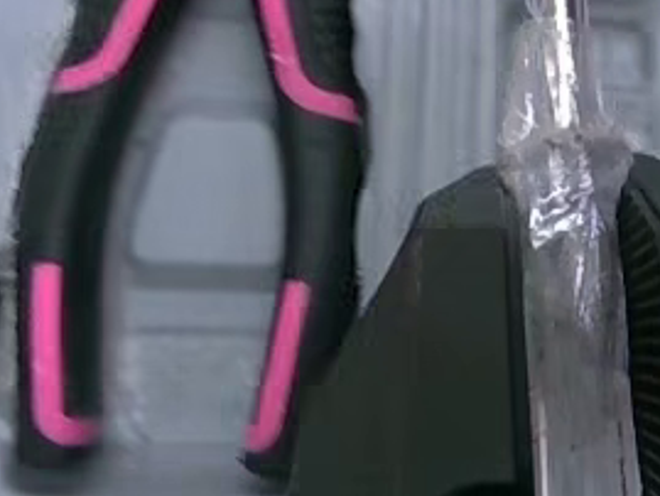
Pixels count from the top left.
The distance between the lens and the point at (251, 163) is 0.17 metres.
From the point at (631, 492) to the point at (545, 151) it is 0.03 metres.
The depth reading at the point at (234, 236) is 0.17 metres.
